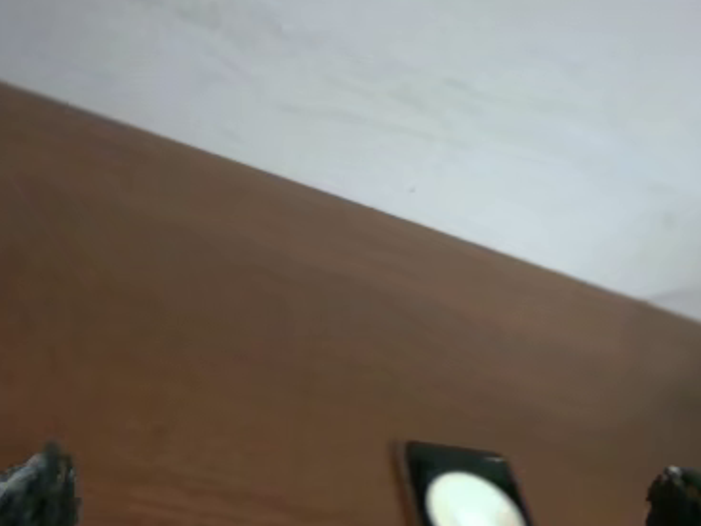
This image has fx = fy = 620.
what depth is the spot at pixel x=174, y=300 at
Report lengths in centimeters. 40.1
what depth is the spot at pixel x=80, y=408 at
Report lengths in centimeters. 30.5
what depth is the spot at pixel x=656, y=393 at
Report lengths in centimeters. 52.2
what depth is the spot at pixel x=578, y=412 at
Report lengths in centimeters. 45.3
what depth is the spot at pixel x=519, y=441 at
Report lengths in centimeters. 40.0
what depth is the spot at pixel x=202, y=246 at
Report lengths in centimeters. 46.5
